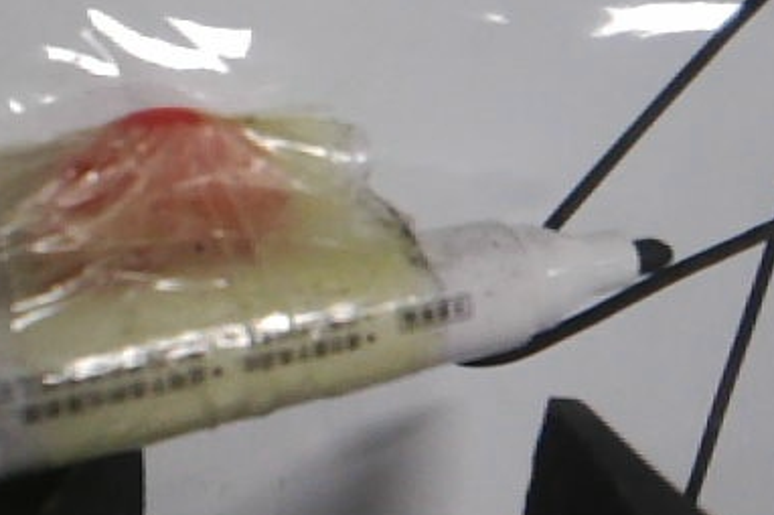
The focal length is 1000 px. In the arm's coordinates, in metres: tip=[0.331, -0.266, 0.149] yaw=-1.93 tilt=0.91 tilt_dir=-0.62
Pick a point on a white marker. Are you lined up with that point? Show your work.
White marker: at (195, 345)
Going straight down, the gripper lands at: (278, 499)
Offset right in the image ≈ -0.021 m
Offset up in the image ≈ 0.005 m
Image right, in the arm's axes = (cos(yaw), sin(yaw)) = (cos(-1.93), sin(-1.93)) = (-0.352, -0.936)
Image up, in the arm's axes = (-sin(yaw), cos(yaw)) = (0.936, -0.352)
Move = offset right × image right + offset up × image up = -0.021 × (-0.352, -0.936) + 0.005 × (0.936, -0.352) = (0.012, 0.018) m
Target = tip + move = (0.331, -0.266) + (0.012, 0.018) = (0.343, -0.248) m
Distance to move = √(0.012² + 0.018²) = 0.022 m
Lined up (within 0.02 m)? 0.022 ≥ 0.02, so no
